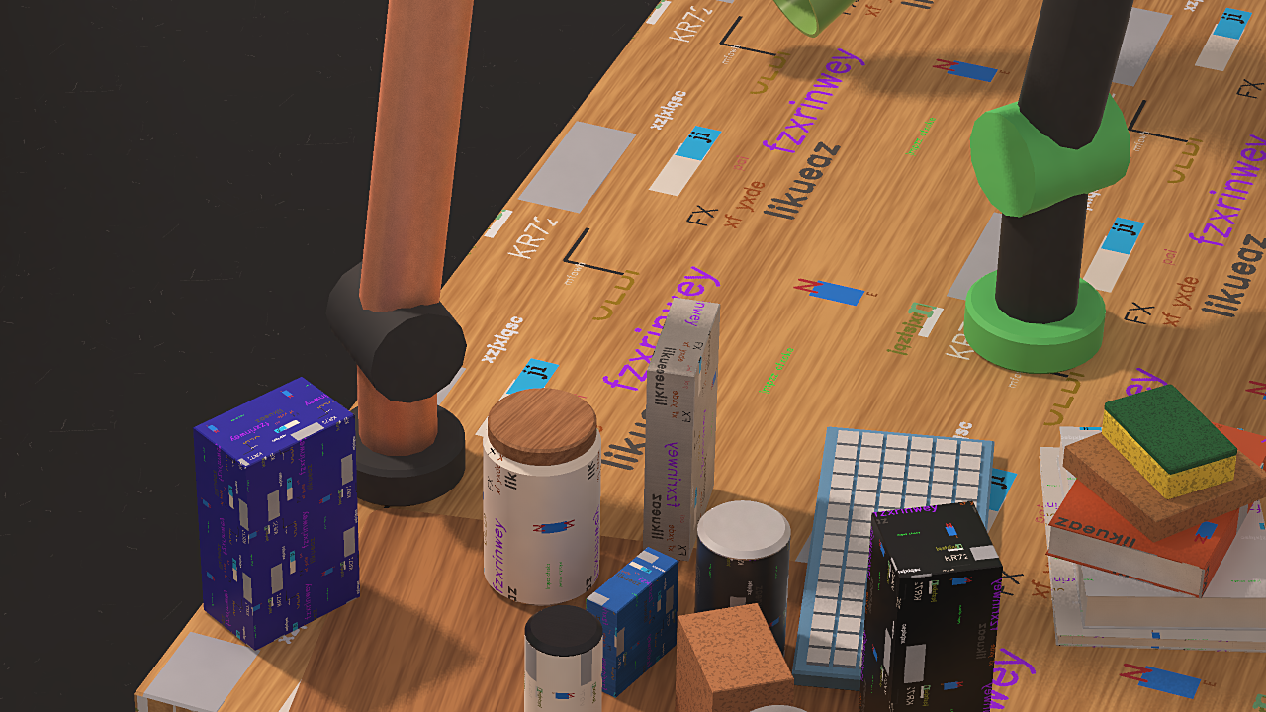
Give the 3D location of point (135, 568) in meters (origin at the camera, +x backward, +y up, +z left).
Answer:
(-4.402, -0.236, 0.555)

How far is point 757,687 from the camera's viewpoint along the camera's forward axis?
8.825 ft

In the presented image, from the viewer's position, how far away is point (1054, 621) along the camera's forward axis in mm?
2895

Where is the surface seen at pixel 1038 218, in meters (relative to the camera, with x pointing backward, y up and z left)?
(-3.091, 0.108, -0.317)

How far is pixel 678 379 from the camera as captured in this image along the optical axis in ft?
9.350

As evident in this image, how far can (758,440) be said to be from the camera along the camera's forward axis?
3072 mm

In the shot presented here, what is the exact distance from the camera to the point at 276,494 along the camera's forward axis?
9.148ft

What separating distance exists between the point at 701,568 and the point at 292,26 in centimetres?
270.7

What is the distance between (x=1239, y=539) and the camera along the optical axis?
2914mm

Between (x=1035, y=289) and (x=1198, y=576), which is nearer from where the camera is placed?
(x=1198, y=576)

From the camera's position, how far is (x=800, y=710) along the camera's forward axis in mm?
2619

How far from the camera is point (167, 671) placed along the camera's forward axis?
111.50 inches

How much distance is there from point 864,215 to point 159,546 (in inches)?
53.49

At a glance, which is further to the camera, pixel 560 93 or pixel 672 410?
pixel 560 93

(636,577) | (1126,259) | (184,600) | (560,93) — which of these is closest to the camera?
(636,577)

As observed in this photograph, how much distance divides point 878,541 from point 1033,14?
1.075 m

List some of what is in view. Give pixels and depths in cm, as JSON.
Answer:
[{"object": "sponge", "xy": [1169, 441], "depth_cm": 288.1}]

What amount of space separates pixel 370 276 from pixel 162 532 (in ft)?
5.262
